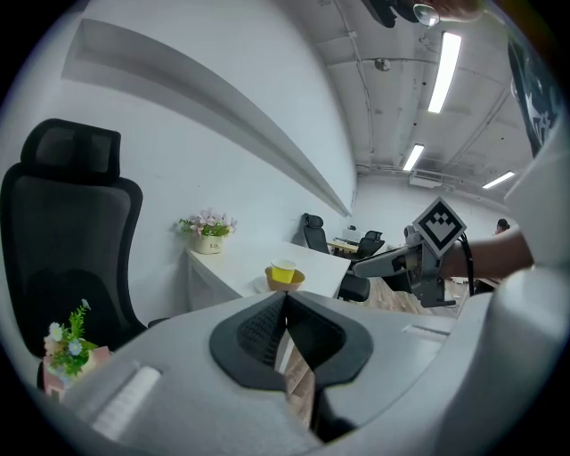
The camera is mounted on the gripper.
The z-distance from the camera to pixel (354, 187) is 396.6 centimetres.
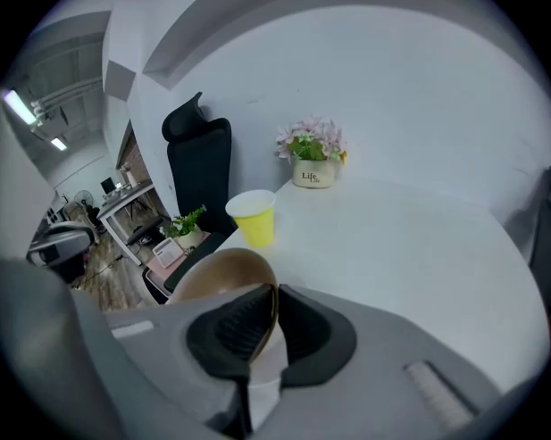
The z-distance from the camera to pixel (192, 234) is 57.2 centimetres.
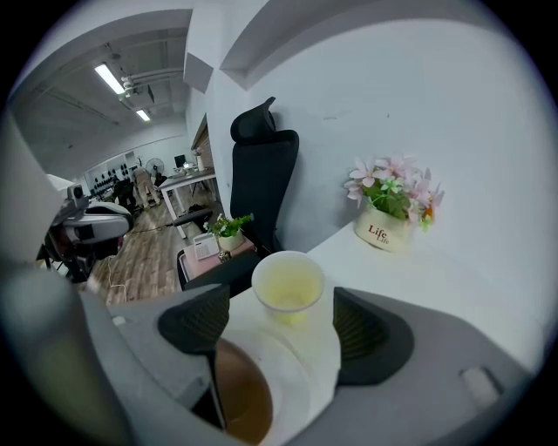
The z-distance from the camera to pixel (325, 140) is 37.3 centimetres.
